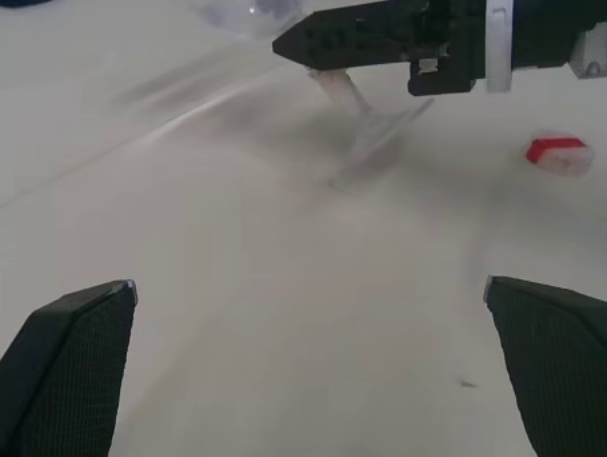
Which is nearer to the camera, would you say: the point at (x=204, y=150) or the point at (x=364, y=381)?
the point at (x=364, y=381)
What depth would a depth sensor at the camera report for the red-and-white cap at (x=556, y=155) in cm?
approx. 33.8cm
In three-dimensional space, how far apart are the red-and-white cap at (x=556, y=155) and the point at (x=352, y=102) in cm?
approx. 13.6cm
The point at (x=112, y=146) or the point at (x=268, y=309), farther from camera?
the point at (x=112, y=146)
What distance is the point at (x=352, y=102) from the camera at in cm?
approx. 30.3cm
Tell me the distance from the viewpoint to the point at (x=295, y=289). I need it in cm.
approx. 22.6cm
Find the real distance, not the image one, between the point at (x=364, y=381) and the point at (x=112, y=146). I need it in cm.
approx. 20.8cm
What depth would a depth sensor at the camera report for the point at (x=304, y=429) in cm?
approx. 17.1cm
